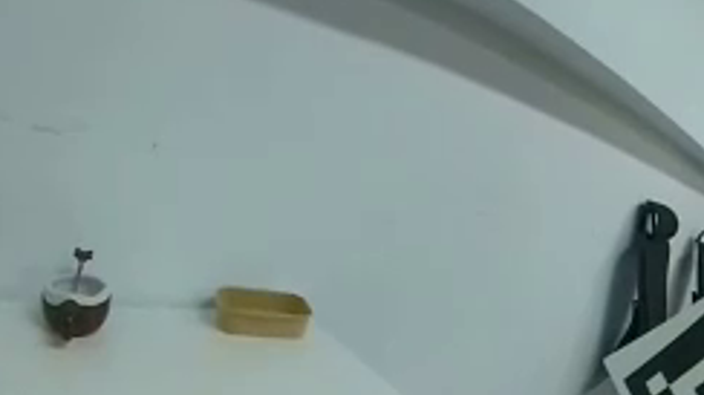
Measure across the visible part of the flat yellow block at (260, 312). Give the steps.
Physical size ≈ 17.3 cm
Edge pixels: (211, 308), (308, 317)
Size in the image = √((308 − 211)² + (317 − 308)²) = 97 px
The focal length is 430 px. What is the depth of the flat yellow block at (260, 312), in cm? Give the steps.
Distance from the camera = focal length × physical size ÷ size in the image = 430 × 17.3 ÷ 97 = 76.7 cm
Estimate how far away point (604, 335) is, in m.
1.856
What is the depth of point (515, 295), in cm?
136.2
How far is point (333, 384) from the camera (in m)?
0.625
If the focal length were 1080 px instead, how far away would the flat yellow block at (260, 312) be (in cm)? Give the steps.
Distance from the camera = focal length × physical size ÷ size in the image = 1080 × 17.3 ÷ 97 = 192.6 cm
